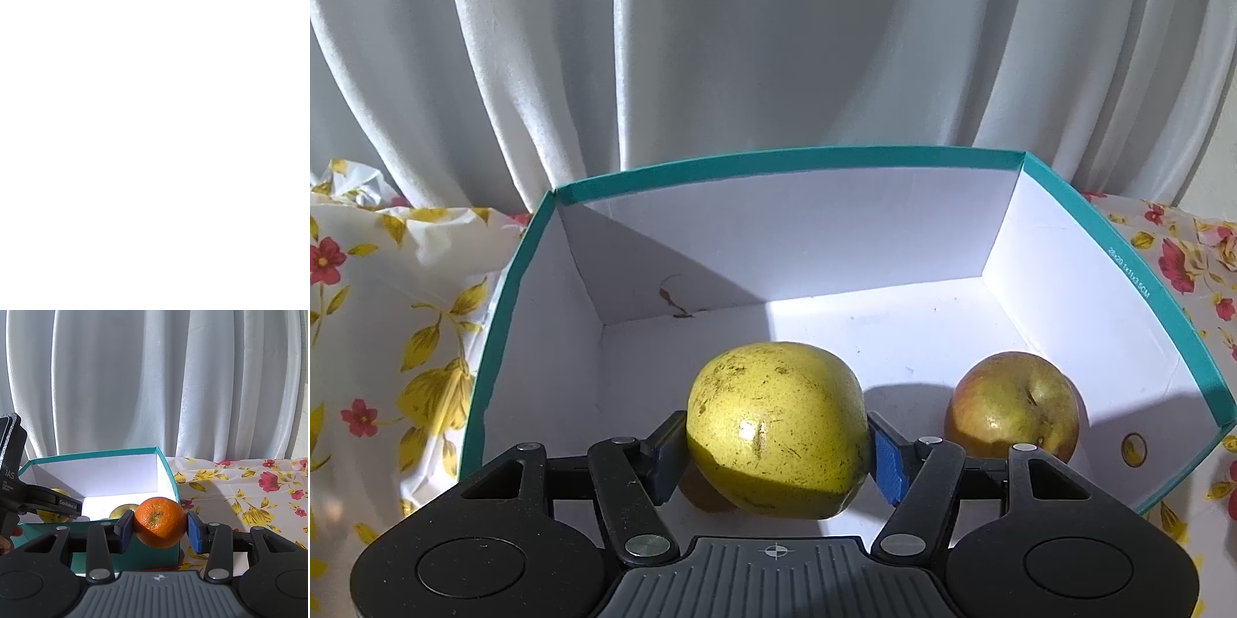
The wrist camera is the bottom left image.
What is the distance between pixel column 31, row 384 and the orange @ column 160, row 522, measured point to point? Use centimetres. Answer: 50.4
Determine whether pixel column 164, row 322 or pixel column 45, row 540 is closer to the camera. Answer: pixel column 45, row 540
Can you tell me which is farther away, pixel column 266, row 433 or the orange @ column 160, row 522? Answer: pixel column 266, row 433
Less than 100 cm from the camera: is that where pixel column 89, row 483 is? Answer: yes
